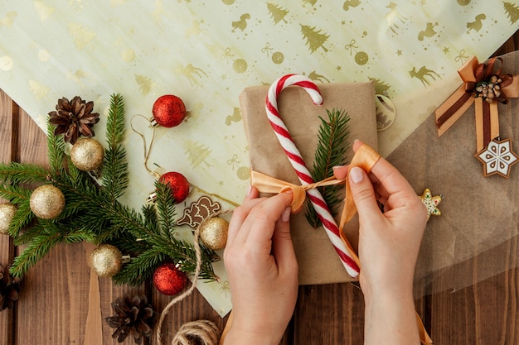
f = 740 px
Query: how far the red and white candy cane at column 302, row 165 from the pine cone at column 74, row 118
Answer in cm.
Result: Approximately 23.7 centimeters.
Query: How far is the ornament hanging loop at column 144, row 146 from where the picture was taken? Answer in cm.
Result: Approximately 76.3 centimeters.
Query: Quick one: depth of the pine cone at column 74, row 118? Answer in cm.
Result: It's about 74.9 centimeters away.
